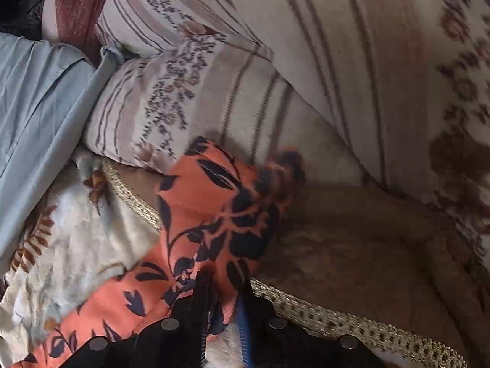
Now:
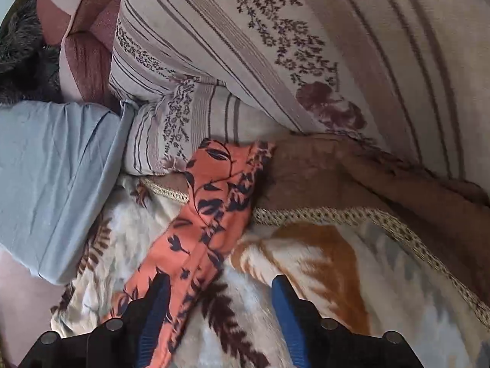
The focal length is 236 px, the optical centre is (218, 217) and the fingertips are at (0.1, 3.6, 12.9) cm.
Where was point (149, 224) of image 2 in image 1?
[101, 240]
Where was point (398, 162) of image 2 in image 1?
[489, 284]
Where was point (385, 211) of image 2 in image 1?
[463, 358]
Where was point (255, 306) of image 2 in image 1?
out of view
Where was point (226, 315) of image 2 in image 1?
out of view
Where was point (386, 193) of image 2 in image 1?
[469, 331]
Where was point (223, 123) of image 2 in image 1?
[255, 119]
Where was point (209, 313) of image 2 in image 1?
out of view
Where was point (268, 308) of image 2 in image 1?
out of view
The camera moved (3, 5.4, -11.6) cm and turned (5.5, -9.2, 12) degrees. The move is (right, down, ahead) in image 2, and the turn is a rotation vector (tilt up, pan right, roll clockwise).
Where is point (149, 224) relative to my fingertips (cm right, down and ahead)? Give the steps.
Match in image 1: (101, 240)
Lens distortion: large, but it has little effect on this depth
With the camera's turn undone = (101, 240) rotated by (-5.5, 9.2, -12) degrees = (152, 280)
Parallax in y = 280 - 224 = 56 px
Pixels from centre = 280 - 217 = 63 px
Depth = (focal length * move down - pixels from centre * move ahead) / parallax = (236 * 5.4 - 63 * (-11.6)) / 56 = (1274.4 - (-730.8)) / 56 = 2005.2 / 56 = 35.8 cm
Right of the camera ≈ -10.7 cm
Down from the camera ≈ 1.1 cm
From the fingertips = (right, down, depth) - fingertips = (-10.7, 1.1, 35.8) - (0.1, 3.6, 12.9) = (-10.8, -2.5, 22.9) cm
Is that point where the fingertips would close? no
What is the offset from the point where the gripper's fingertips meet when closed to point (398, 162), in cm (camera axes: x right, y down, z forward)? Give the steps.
Match in image 1: (489, 284)
Lens distortion: too large to triangulate
Depth by eye ≈ 14.5 cm
Right of the camera ≈ 14.4 cm
Down from the camera ≈ -4.4 cm
From the fingertips = (right, down, depth) - fingertips = (14.4, -4.4, 14.5) - (0.1, 3.6, 12.9) = (14.3, -8.0, 1.6) cm
Is that point where the fingertips would close? no
